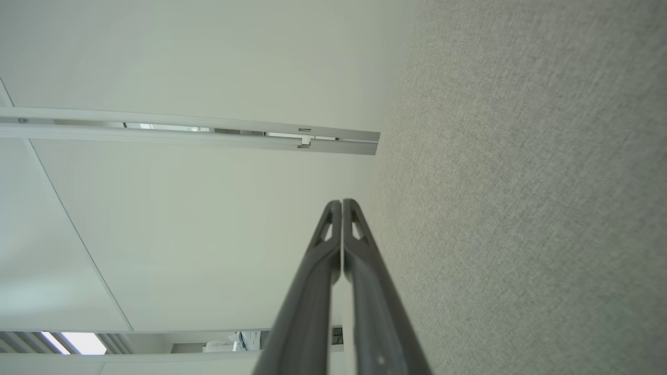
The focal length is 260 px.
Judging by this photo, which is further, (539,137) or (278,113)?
(278,113)

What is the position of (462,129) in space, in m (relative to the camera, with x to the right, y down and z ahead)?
(0.106, -0.046, 0.207)

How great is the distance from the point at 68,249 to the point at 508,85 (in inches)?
52.30

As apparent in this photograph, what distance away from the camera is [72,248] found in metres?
0.890

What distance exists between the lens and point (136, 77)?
2.059ft

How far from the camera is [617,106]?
0.106 m

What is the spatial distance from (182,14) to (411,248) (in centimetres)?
68.7

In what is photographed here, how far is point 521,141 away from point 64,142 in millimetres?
1034

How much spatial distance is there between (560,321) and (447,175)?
12.5cm

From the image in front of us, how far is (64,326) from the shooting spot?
1.132 metres

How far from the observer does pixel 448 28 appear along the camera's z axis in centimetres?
23.9

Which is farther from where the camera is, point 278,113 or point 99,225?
point 99,225

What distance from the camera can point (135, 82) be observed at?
2.080 feet

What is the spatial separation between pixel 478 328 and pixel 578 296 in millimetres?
78

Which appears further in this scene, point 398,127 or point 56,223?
point 56,223

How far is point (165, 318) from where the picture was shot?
3.812ft

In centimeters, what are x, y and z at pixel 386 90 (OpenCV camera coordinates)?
(14.6, -26.1, 69.3)

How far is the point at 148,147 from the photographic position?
0.728 m

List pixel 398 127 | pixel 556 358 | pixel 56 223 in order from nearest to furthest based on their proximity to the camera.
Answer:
pixel 556 358 → pixel 398 127 → pixel 56 223

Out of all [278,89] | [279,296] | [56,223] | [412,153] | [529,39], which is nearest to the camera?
[529,39]

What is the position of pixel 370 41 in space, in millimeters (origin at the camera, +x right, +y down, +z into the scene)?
(95, -356, 625)

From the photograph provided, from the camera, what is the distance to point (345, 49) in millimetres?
631

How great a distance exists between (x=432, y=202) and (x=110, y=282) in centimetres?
131.7
